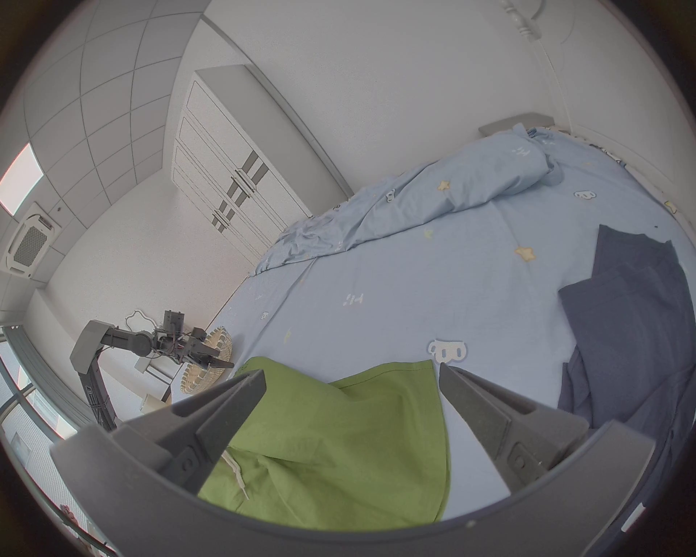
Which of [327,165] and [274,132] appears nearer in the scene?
[274,132]

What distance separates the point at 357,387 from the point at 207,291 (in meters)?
2.825

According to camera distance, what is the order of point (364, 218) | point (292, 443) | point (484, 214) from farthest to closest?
point (364, 218), point (484, 214), point (292, 443)

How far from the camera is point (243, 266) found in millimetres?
2486

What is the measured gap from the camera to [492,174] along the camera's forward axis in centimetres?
32.8

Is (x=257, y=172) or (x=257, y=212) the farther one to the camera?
(x=257, y=212)

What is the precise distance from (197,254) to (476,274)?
2.863 m

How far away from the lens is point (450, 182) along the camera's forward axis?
403mm

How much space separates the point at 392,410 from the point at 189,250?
283.8 centimetres

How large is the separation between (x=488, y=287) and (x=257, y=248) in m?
2.210

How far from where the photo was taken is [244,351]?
1.728ft

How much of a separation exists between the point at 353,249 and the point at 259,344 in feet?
1.346

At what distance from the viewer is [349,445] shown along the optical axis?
0.162 meters

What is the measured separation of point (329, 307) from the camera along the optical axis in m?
0.435

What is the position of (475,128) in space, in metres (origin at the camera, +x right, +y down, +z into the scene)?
(0.825, -0.960, 0.846)

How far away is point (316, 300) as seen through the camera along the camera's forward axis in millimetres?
497

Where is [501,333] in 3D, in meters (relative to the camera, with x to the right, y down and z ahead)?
(0.188, 0.065, 0.182)

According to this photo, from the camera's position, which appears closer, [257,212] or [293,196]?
[293,196]

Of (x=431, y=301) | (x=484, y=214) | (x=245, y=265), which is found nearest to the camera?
(x=431, y=301)

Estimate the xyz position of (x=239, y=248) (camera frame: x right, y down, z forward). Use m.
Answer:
(-1.376, -0.394, 2.189)

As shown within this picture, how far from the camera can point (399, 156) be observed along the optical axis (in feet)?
4.001

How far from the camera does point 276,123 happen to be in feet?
3.762

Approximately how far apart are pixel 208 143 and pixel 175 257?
1.591 metres
